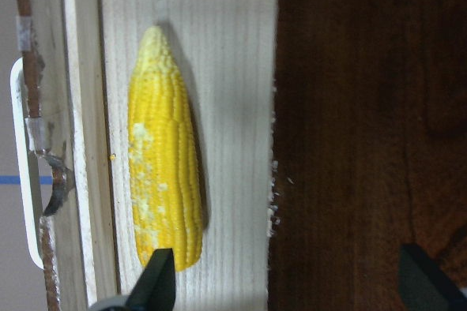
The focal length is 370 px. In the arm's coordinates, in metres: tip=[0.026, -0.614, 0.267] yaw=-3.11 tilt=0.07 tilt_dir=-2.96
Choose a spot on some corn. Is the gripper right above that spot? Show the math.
Corn: at (162, 153)
Spot straight below the gripper: (269, 209)
Error right in the image ≈ -0.070 m
Error up in the image ≈ 0.028 m
Image right, in the arm's axes = (cos(yaw), sin(yaw)) = (cos(-3.11), sin(-3.11)) = (-1.000, -0.032)
Image up, in the arm's axes = (-sin(yaw), cos(yaw)) = (0.032, -1.000)
Move = error right · image right + error up · image up = -0.070 · (-1.000, -0.032) + 0.028 · (0.032, -1.000) = (0.071, -0.026) m
Target = tip + move = (0.026, -0.614) + (0.071, -0.026) = (0.097, -0.640) m
Length of the move = √(0.071² + (-0.026)²) = 0.076 m
Lined up (within 0.02 m)? 0.076 ≥ 0.02, so no
